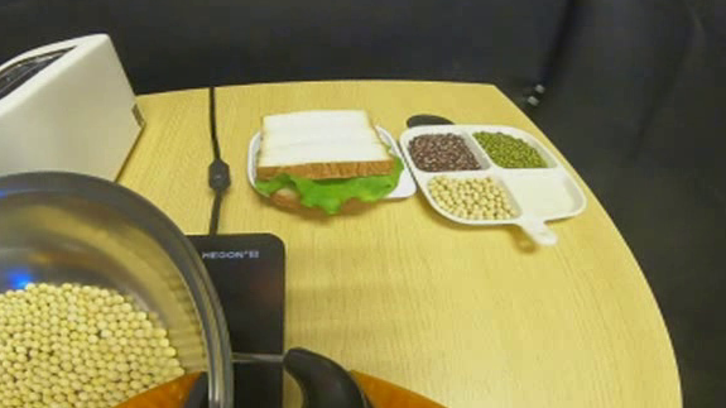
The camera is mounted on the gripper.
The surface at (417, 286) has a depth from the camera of 10.4 inches.
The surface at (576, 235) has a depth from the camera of 12.7 inches.
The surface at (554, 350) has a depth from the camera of 9.2 inches.
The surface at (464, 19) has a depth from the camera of 22.6 inches.
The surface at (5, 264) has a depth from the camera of 5.9 inches.
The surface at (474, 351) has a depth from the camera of 9.0 inches.
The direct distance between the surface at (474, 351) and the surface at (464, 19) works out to 23.7 inches.
